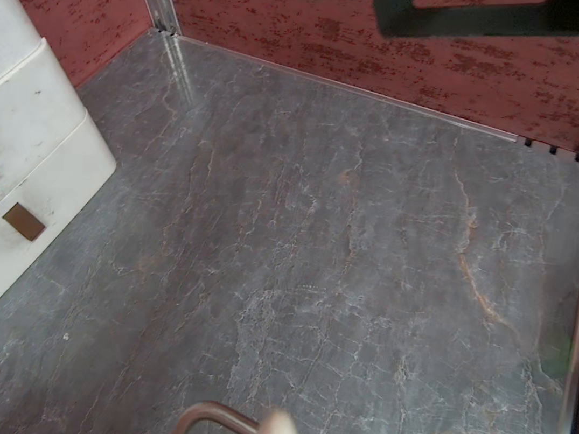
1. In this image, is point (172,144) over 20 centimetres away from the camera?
Yes
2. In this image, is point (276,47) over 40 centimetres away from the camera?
Yes
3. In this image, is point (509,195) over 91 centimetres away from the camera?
No
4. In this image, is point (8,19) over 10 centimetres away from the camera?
Yes
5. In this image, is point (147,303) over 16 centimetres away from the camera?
Yes
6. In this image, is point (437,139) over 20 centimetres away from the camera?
Yes
